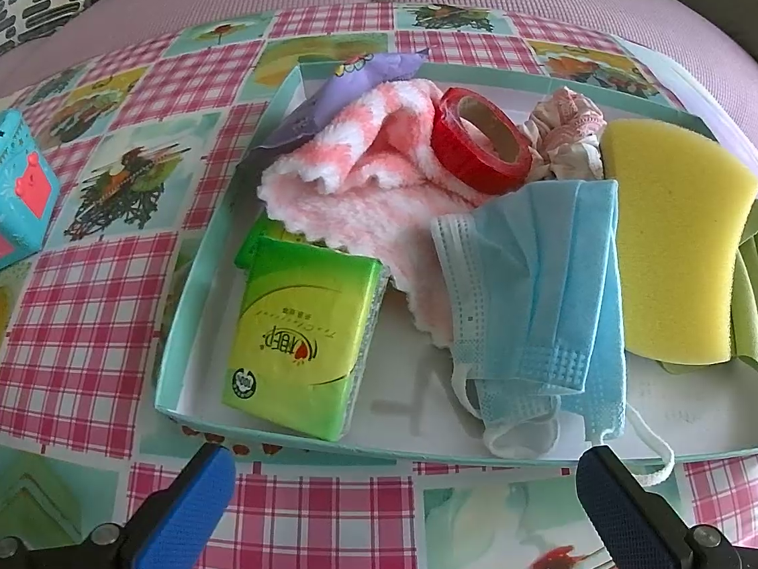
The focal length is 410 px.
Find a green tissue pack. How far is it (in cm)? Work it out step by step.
Location: (311, 302)
Edges: (283, 425), (324, 248)
Apparent span = √((324 - 283)² + (425 - 248)²) = 182 px
Physical span ≈ 6.2 cm
Distance from the camera = focal length × physical span / apparent span = 410 × 6.2 / 182 = 14.0 cm
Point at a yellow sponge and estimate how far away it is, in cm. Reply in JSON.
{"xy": [687, 196], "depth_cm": 13.0}
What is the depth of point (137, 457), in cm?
14.7
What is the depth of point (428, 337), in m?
0.172
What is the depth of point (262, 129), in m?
0.201
